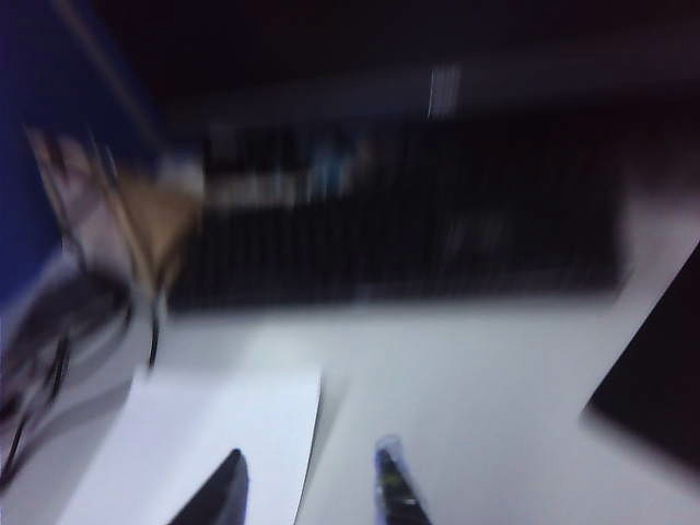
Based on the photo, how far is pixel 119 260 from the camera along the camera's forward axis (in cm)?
57.3

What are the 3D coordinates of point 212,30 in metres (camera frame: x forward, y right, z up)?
(0.418, -0.120, 0.193)

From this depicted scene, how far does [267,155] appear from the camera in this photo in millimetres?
606

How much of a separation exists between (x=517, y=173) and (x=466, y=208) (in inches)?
2.10

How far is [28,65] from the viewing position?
0.583 metres

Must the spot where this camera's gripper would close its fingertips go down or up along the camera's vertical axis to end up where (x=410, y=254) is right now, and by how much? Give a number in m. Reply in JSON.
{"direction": "up", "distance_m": 0.043}

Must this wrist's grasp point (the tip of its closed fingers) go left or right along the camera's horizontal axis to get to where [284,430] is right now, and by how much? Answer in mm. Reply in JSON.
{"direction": "left", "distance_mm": 48}

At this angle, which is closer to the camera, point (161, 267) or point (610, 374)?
point (610, 374)

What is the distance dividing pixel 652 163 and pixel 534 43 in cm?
20.1

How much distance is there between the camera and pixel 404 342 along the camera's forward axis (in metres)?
0.419

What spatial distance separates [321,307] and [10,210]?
1.348ft

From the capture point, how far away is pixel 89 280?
58.0 cm

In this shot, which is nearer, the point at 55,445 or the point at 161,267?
the point at 55,445

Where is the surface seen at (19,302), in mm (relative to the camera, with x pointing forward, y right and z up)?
(600, -405, -50)

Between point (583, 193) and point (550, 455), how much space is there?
0.202 metres

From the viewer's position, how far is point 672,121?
0.460 meters

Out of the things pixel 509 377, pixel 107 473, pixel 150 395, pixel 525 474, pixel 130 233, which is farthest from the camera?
pixel 130 233

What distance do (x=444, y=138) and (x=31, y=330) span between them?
504 millimetres

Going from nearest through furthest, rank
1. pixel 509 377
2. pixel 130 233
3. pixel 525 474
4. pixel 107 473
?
pixel 525 474 → pixel 509 377 → pixel 107 473 → pixel 130 233

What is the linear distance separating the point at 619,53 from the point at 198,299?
1.368 feet

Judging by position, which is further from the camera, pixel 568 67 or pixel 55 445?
pixel 55 445

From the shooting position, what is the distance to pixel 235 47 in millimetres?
423

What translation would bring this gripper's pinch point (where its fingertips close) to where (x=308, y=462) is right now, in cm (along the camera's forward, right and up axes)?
(27.7, -2.6, -11.3)

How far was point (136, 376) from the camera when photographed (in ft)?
1.628

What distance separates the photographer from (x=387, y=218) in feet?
1.529

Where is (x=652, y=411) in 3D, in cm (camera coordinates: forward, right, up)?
(31.8, 18.8, -9.6)

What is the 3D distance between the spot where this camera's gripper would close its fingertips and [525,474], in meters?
0.271
